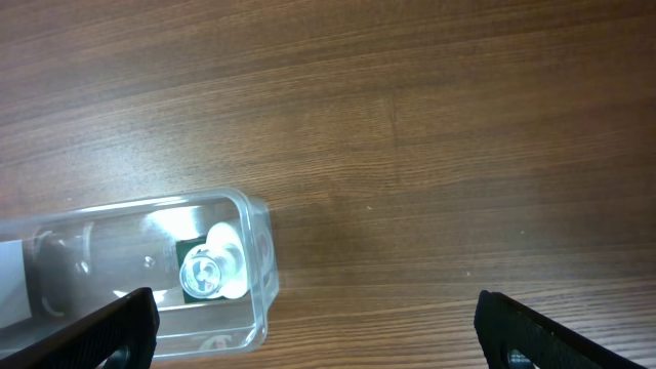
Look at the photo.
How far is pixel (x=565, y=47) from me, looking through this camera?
32.6 cm
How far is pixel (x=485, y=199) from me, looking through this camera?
33.3 cm
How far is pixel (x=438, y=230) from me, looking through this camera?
33.8 cm
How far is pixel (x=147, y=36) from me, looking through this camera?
37.4 cm
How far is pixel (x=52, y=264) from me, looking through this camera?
38.6 cm
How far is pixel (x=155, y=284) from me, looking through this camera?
37.2 cm
